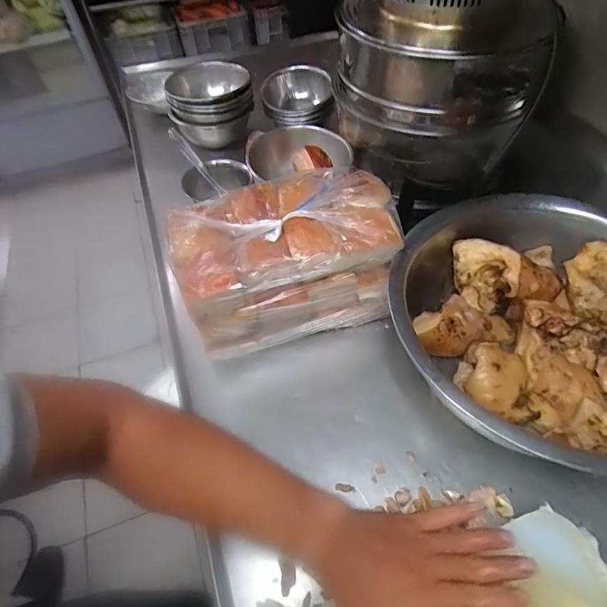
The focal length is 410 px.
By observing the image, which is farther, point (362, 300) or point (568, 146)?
point (568, 146)

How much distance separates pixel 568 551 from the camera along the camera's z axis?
39.4cm

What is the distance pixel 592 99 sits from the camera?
61.5 centimetres

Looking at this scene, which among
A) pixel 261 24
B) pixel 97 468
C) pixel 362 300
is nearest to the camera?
pixel 97 468

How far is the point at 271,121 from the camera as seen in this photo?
884 mm

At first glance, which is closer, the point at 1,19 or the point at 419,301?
the point at 419,301

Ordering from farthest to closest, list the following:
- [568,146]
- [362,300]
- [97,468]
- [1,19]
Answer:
[1,19] > [568,146] > [362,300] > [97,468]

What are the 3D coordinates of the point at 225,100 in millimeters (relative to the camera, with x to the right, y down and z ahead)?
(-152, -397, 804)

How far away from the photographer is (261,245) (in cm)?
51.4

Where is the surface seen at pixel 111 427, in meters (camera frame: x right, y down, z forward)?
(-0.143, 0.093, 0.309)

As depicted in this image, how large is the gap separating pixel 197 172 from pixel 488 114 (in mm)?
479

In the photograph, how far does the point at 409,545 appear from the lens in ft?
1.212

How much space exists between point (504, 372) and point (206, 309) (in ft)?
1.223

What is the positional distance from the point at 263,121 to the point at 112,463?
0.765 meters

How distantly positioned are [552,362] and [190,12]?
7.200 feet

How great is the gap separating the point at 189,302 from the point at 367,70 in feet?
1.545

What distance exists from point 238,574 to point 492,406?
0.345 meters

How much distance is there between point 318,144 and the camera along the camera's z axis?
2.233 ft

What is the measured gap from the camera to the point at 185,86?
2.909ft

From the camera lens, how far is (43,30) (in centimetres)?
184.8

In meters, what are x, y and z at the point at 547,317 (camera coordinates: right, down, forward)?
(0.299, 0.018, 0.507)

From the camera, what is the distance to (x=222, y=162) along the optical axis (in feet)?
2.448

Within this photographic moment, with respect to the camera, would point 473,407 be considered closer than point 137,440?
No
